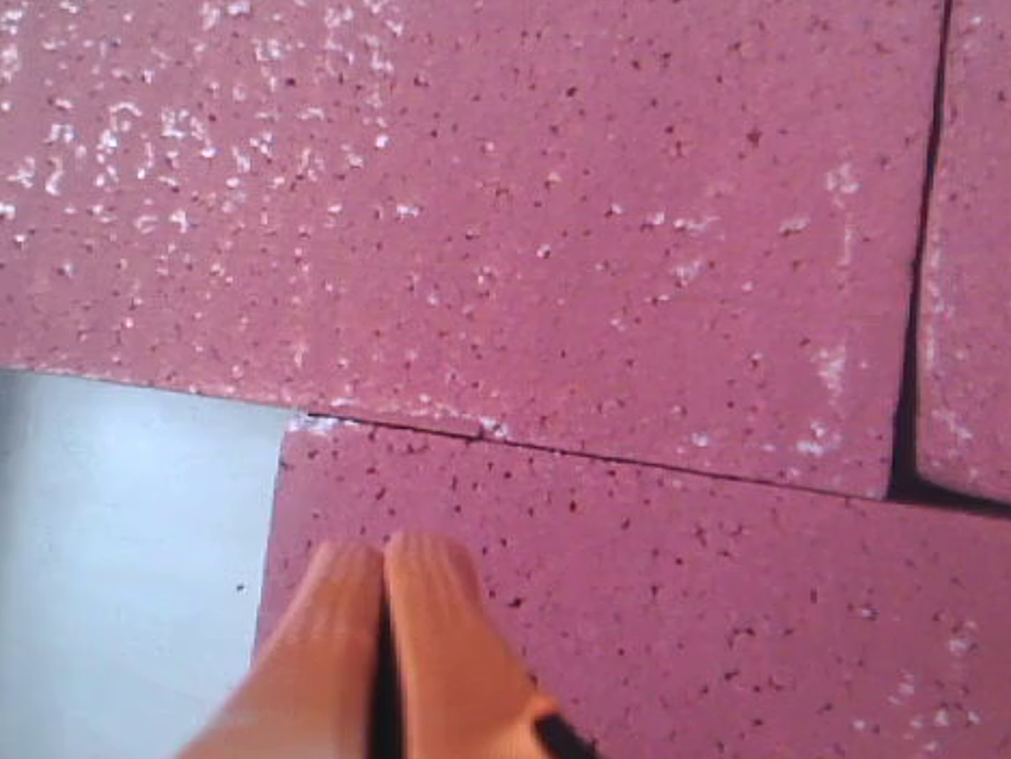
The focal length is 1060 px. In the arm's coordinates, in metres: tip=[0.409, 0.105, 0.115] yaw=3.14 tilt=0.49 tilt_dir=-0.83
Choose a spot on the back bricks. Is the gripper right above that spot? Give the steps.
Back bricks: pixel (356, 145)
Spot straight below the gripper: (528, 508)
Error right in the picture ≈ -0.037 m
Error up in the picture ≈ 0.069 m
Picture right, in the arm's axes = (cos(yaw), sin(yaw)) = (cos(3.14), sin(3.14)) = (-1.000, 0.002)
Picture up, in the arm's axes = (-sin(yaw), cos(yaw)) = (-0.002, -1.000)
Move = error right · picture right + error up · picture up = -0.037 · (-1.000, 0.002) + 0.069 · (-0.002, -1.000) = (0.037, -0.069) m
Target = tip + move = (0.409, 0.105) + (0.037, -0.069) = (0.446, 0.036) m
Length of the move = √(0.037² + (-0.069)²) = 0.078 m
Lined up (within 0.02 m)? 0.078 ≥ 0.02, so no
